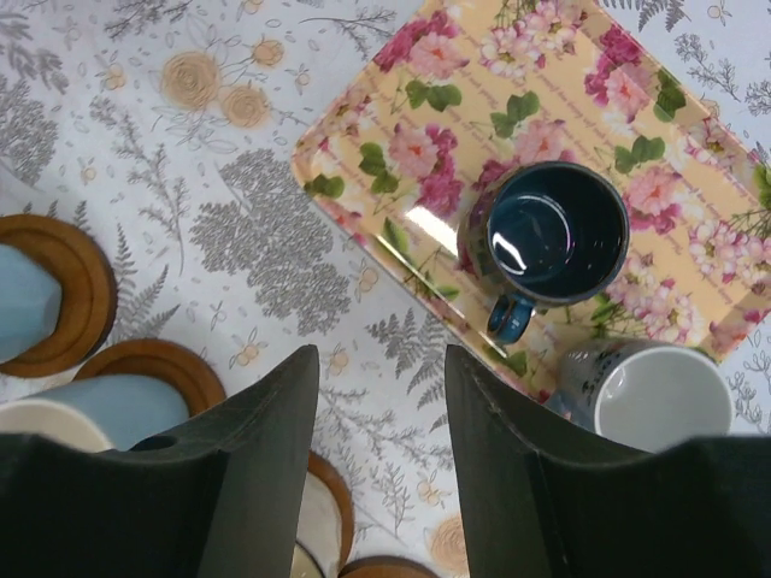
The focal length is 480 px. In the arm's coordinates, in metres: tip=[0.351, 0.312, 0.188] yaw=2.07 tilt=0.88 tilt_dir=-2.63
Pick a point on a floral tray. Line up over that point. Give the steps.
Floral tray: at (483, 89)
Where the gripper would land: (388, 324)
Gap right in the picture ≈ 0.063 m
Gap up in the picture ≈ 0.155 m
Picture right, in the arm's axes = (cos(yaw), sin(yaw)) = (cos(2.07), sin(2.07)) = (-0.479, 0.878)
Picture up, in the arm's axes = (-sin(yaw), cos(yaw)) = (-0.878, -0.479)
Move = gap right * picture right + gap up * picture up = 0.063 * (-0.479, 0.878) + 0.155 * (-0.878, -0.479) = (-0.166, -0.019) m
Goal = tip + move = (0.351, 0.312) + (-0.166, -0.019) = (0.185, 0.293) m
Length of the move = sqrt((-0.166)^2 + (-0.019)^2) = 0.167 m
Lined up before moving (within 0.02 m)? 0.167 >= 0.02, so no
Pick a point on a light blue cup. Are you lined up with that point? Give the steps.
Light blue cup: at (30, 294)
Where the gripper would land: (388, 324)
Gap right in the picture ≈ -0.207 m
Gap up in the picture ≈ 0.018 m
Picture right, in the arm's axes = (cos(yaw), sin(yaw)) = (cos(2.07), sin(2.07)) = (-0.479, 0.878)
Picture up, in the arm's axes = (-sin(yaw), cos(yaw)) = (-0.878, -0.479)
Move = gap right * picture right + gap up * picture up = -0.207 * (-0.479, 0.878) + 0.018 * (-0.878, -0.479) = (0.083, -0.190) m
Goal = tip + move = (0.351, 0.312) + (0.083, -0.190) = (0.434, 0.122) m
Length of the move = sqrt(0.083^2 + (-0.190)^2) = 0.207 m
Lined up (within 0.02 m)? 0.207 >= 0.02, so no
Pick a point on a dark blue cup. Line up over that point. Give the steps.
Dark blue cup: at (545, 235)
Where the gripper would land: (388, 324)
Gap right in the picture ≈ 0.101 m
Gap up in the picture ≈ 0.058 m
Picture right, in the arm's axes = (cos(yaw), sin(yaw)) = (cos(2.07), sin(2.07)) = (-0.479, 0.878)
Picture up, in the arm's axes = (-sin(yaw), cos(yaw)) = (-0.878, -0.479)
Move = gap right * picture right + gap up * picture up = 0.101 * (-0.479, 0.878) + 0.058 * (-0.878, -0.479) = (-0.099, 0.061) m
Goal = tip + move = (0.351, 0.312) + (-0.099, 0.061) = (0.252, 0.373) m
Length of the move = sqrt((-0.099)^2 + 0.061^2) = 0.116 m
Lined up before moving (within 0.02 m)? 0.116 >= 0.02, so no
